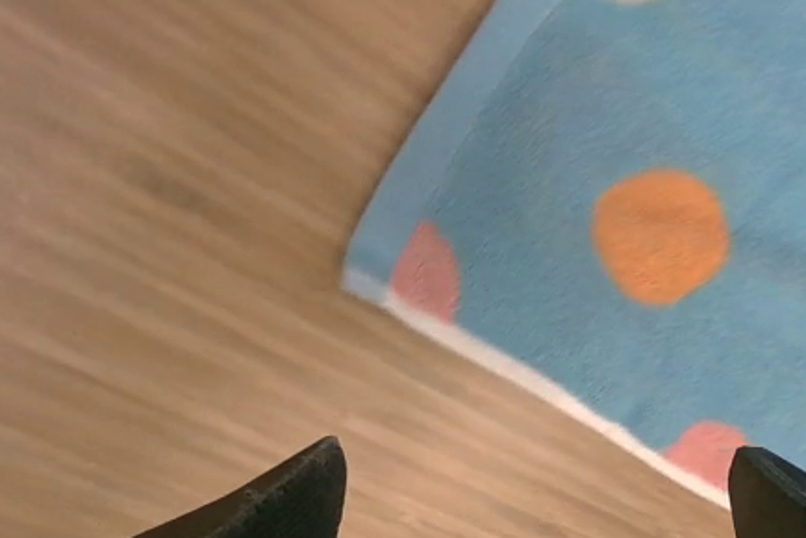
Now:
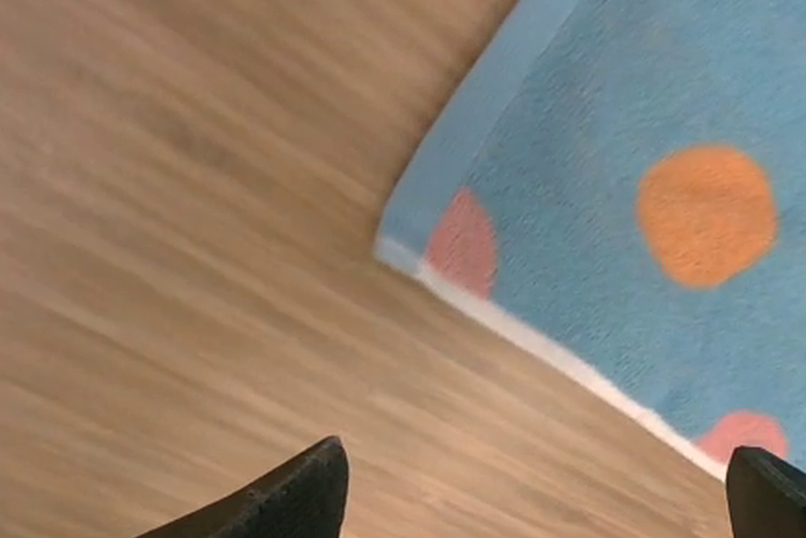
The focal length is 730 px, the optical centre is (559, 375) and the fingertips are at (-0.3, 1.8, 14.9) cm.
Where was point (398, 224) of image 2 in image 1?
[363, 256]
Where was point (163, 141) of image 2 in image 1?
[136, 187]
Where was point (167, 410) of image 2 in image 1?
[147, 442]
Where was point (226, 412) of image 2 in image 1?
[204, 441]
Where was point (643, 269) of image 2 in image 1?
[602, 290]
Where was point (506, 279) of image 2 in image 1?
[470, 304]
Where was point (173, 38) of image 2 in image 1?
[142, 90]
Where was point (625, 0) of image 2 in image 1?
[570, 38]
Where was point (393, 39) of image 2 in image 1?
[353, 84]
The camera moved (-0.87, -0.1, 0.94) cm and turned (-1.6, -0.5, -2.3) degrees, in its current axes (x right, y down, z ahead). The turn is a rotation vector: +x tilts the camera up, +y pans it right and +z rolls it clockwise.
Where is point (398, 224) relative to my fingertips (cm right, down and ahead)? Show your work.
In image 1: (363, 256)
Lens distortion: small
Corrected for the turn = (363, 256) rotated by (1.6, 0.5, 2.3) degrees = (374, 228)
Disparity in x = 374 - 398 = -24 px
Pixels from centre = 374 - 559 = -185 px
Depth = (focal length × move right - pixels from centre × move ahead) / disparity = (730 × (-0.87) - (-185) × 0.94) / (-24) = (-635.1 - (-173.9)) / (-24) = -461.2 / (-24) = 19.2 cm
Right of the camera = (x - centre x) × depth / focal length = (398 - 559) × 19.2 / 730 = -4.2 cm
Down from the camera = (y - centre y) × depth / focal length = (224 - 375) × 19.2 / 730 = -4.0 cm
Offset = (right, down, depth) - fingertips = (-4.2, -4.0, 19.2) - (-0.3, 1.8, 14.9) = (-3.9, -5.8, 4.3) cm
Between the fingers? no
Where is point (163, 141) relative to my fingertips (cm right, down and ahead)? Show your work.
In image 1: (136, 187)
Lens distortion: small, but the point shifts too little to triangulate reliably
Depth by eye ≈ 16.9 cm
Right of the camera ≈ -9.3 cm
Down from the camera ≈ -5.5 cm
Offset = (right, down, depth) - fingertips = (-9.3, -5.5, 16.9) - (-0.3, 1.8, 14.9) = (-9.0, -7.3, 2.0) cm
Between the fingers? no
